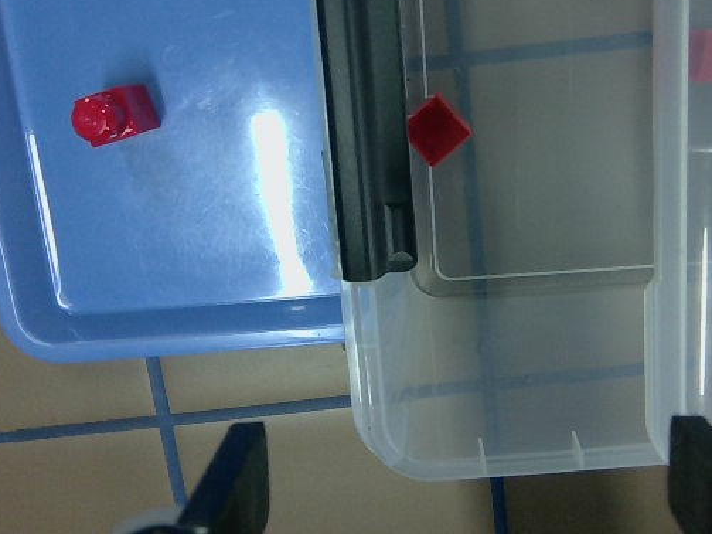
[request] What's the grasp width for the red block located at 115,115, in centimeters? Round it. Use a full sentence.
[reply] For the red block located at 115,115, the width is 3 cm.
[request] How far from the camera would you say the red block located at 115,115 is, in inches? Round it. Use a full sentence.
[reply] In this image, the depth of the red block located at 115,115 is roughly 15 in.
